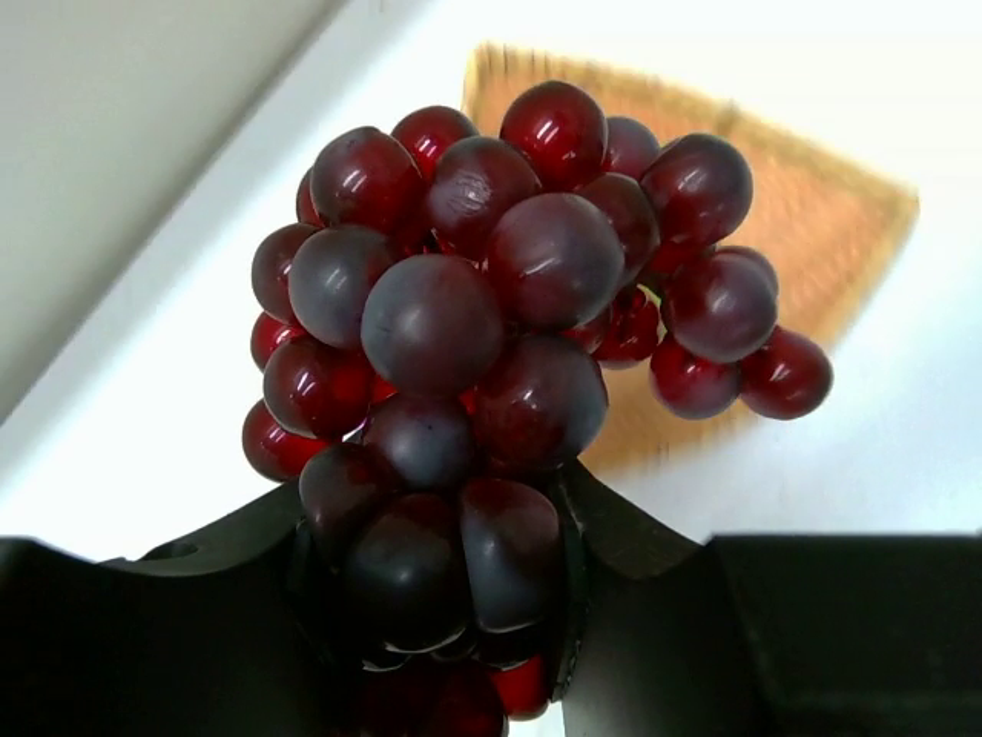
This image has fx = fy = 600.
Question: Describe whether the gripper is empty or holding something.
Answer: The gripper is holding a bunch of dark red grapes.

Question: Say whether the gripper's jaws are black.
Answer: Yes, they are black.

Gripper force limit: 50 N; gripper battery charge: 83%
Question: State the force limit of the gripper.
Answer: 50 N

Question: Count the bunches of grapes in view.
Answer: One bunch

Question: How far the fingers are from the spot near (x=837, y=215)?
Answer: 24.5 centimetres.

